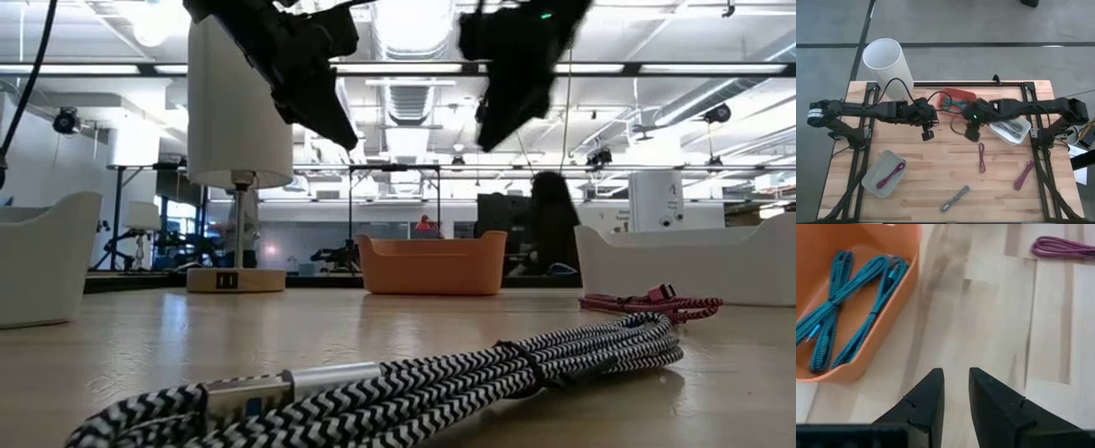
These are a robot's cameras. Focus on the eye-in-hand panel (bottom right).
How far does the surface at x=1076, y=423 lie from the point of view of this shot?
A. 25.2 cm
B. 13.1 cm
A. 25.2 cm
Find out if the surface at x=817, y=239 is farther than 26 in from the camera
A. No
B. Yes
A. No
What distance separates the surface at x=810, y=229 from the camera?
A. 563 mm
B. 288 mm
B. 288 mm
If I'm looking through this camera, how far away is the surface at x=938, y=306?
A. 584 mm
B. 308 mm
B. 308 mm
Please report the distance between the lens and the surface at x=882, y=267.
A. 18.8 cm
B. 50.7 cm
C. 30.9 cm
C. 30.9 cm
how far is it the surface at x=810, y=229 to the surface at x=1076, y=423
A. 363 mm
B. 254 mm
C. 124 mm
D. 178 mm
A. 363 mm
